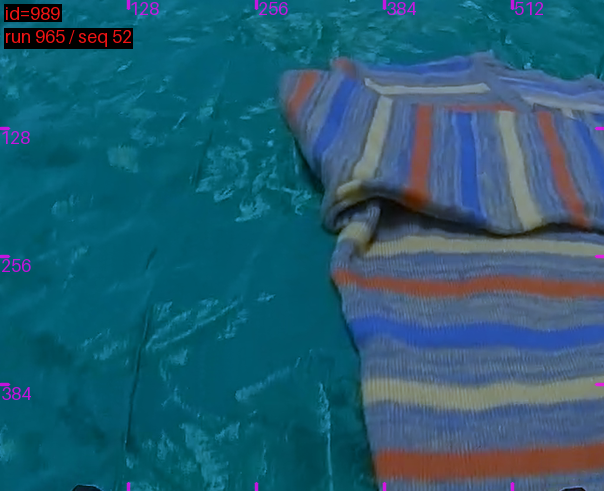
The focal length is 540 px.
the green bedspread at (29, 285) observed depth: 0.22 meters
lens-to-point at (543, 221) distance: 0.23 meters
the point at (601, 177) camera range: 0.26 meters
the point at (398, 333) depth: 0.18 meters
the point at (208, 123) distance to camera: 0.31 meters
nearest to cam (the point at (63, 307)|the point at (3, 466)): the point at (3, 466)
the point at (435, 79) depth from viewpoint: 0.35 meters
